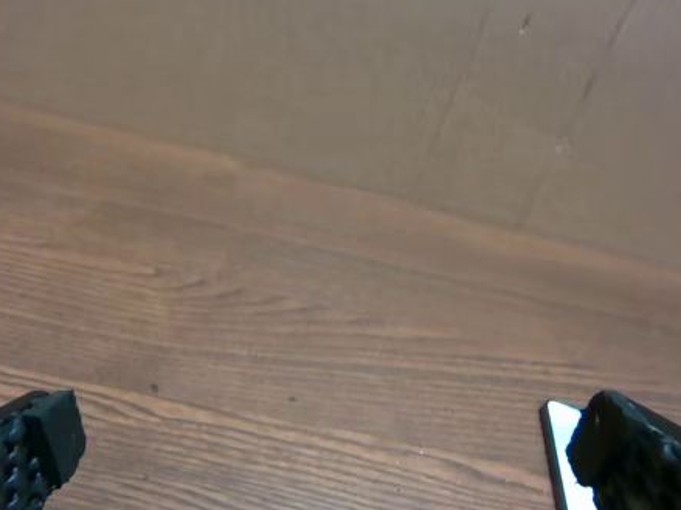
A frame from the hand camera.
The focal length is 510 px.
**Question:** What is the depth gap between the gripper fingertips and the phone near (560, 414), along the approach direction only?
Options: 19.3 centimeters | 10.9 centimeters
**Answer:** 19.3 centimeters

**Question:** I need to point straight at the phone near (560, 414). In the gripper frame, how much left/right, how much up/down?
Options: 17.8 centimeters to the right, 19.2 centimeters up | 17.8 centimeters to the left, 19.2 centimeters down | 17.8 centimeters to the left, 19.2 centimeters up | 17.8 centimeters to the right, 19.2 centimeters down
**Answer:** 17.8 centimeters to the right, 19.2 centimeters down

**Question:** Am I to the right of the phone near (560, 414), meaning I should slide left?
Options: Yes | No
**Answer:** No

